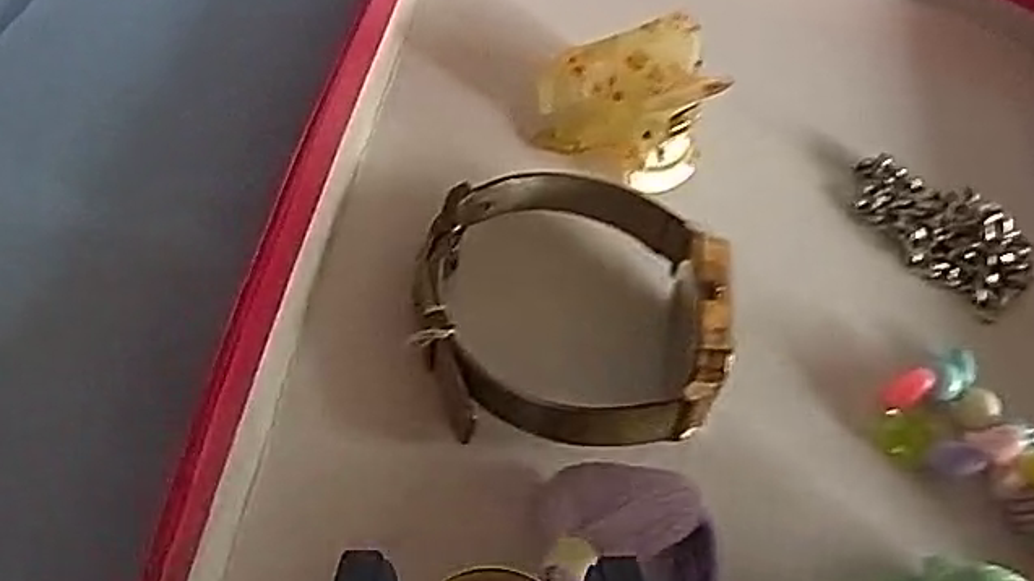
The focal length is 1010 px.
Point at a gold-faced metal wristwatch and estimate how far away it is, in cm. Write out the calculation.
Location: (698, 344)
Edges: (414, 308), (731, 308)
Apparent size = 731 − 414 = 317 px
True size ≈ 5.6 cm
Distance from the camera = focal length × true size ÷ apparent size = 1010 × 5.6 ÷ 317 = 17.8 cm
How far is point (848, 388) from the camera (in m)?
0.200
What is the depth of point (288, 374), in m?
0.174
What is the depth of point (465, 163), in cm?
21.2
